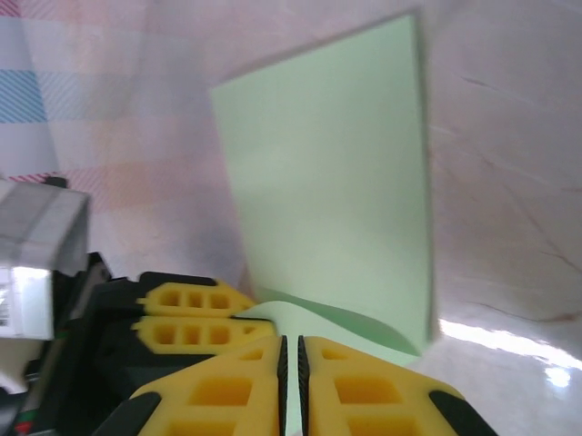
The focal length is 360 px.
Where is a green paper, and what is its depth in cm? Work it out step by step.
Location: (320, 127)
Edges: (313, 51), (335, 324)
Size in the image = √((335 - 313)² + (324 - 51)²) = 274 px
True size ≈ 10.6 cm
Distance from the camera = focal length × true size / size in the image = 360 × 10.6 / 274 = 13.9 cm
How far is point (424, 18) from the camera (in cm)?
9.4
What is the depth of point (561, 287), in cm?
8.4
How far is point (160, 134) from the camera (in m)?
0.242
